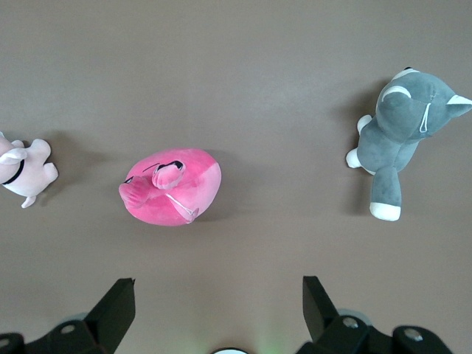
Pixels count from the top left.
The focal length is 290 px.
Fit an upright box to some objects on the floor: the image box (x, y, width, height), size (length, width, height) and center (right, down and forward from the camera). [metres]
1. pink plush toy: [119, 148, 102, 78], [0.150, 0.141, 0.200], [-0.109, 0.018, 0.531] m

